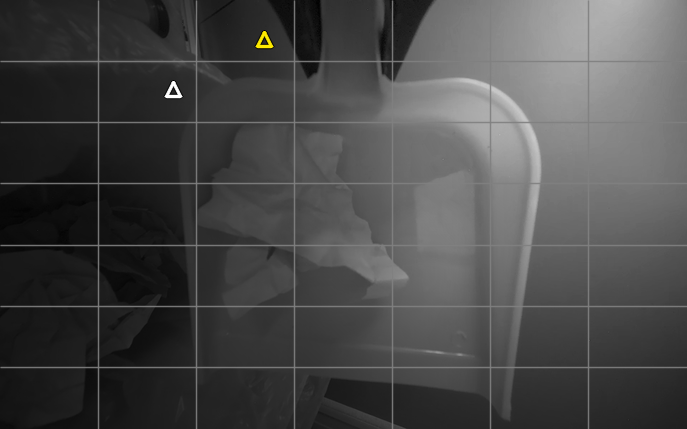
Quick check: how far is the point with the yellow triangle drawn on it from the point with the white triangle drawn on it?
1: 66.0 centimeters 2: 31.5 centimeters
2
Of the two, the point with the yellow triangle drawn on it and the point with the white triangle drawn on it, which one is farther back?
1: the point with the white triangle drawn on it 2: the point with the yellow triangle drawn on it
2
